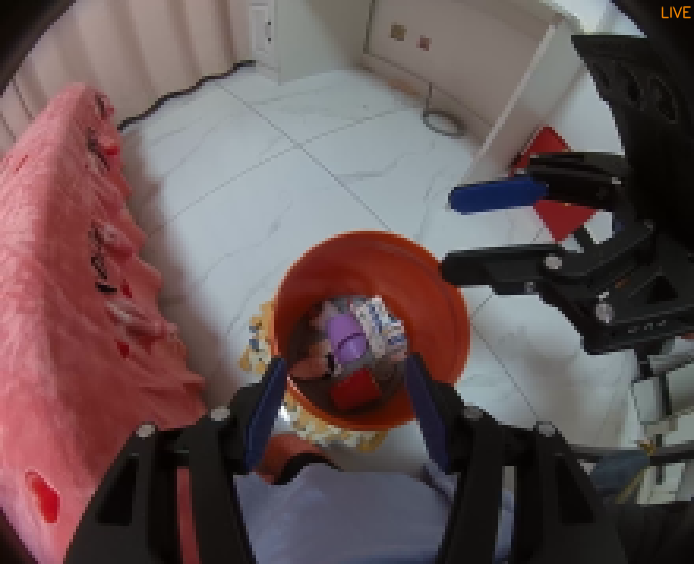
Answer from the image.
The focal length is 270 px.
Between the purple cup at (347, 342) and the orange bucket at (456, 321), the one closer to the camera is the orange bucket.
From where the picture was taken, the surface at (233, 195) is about 73.3 cm away.
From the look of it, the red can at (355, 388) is 45.9 cm from the camera.
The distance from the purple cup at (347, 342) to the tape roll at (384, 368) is 9.2 cm.
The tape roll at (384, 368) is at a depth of 50.8 cm.
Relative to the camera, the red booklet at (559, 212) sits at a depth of 73.4 cm.
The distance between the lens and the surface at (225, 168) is 76.9 cm.
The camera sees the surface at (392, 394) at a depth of 48.7 cm.
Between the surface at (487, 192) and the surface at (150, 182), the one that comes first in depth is the surface at (487, 192).
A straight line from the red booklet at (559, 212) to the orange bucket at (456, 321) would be 87.7 cm long.
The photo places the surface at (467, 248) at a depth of 73.9 cm.
